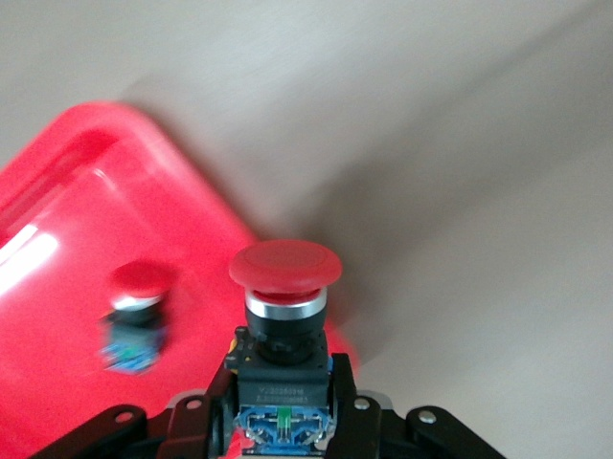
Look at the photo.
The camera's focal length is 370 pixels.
Operator: Estimate the camera's range to the spot at column 192, row 95. In inches, please. Digits only.
Robot: 9.0
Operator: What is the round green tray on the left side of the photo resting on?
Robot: The tray is actually pinkish-red with rounded corners, and it rests on a plain pale grey surface.
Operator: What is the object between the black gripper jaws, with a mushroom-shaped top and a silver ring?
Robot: It is a push button, of the kind used as an emergency stop.
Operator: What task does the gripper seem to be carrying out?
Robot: It seems to be moving push buttons into or out of a tray.
Operator: Camera-wise, the spot at column 478, row 422 or the held red button @ column 284, row 316, which is closer?
Robot: held red button @ column 284, row 316
Operator: If you measured straight from the spot at column 478, row 422 to the held red button @ column 284, row 316 with a ruler, what would you get in inches? Digits only.
Robot: 11.5
Operator: How far is the spot at column 170, row 169 away from the spot at column 9, row 263 in inches? Digits only.
Robot: 6.2
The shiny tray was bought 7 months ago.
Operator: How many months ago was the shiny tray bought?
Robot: The shiny tray was bought 7 months ago.
